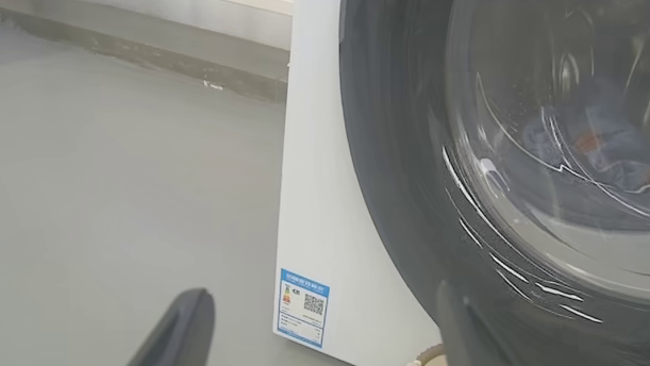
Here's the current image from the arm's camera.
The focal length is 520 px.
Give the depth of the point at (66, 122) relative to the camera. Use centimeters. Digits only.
108.1
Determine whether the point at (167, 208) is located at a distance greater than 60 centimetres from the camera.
Yes.
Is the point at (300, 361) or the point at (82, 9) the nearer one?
point at (300, 361)
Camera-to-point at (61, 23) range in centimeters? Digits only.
143.6
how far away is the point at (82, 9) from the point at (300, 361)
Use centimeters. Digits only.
134.1
